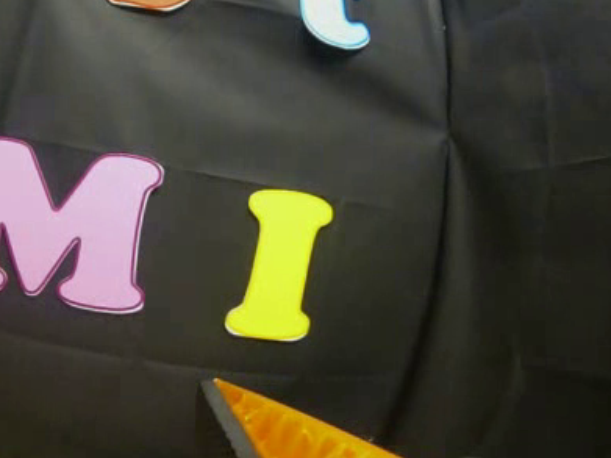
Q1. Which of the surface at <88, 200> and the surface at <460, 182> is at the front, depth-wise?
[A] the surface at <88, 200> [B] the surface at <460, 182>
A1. A

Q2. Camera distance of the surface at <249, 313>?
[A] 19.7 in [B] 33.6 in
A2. B

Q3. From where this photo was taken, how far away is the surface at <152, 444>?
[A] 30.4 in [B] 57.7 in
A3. A

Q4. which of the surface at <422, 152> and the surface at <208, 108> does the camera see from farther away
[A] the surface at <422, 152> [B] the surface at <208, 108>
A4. A

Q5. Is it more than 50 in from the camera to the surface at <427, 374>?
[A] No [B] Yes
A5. A

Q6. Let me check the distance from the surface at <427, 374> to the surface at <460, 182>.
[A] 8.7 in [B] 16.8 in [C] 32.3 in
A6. B

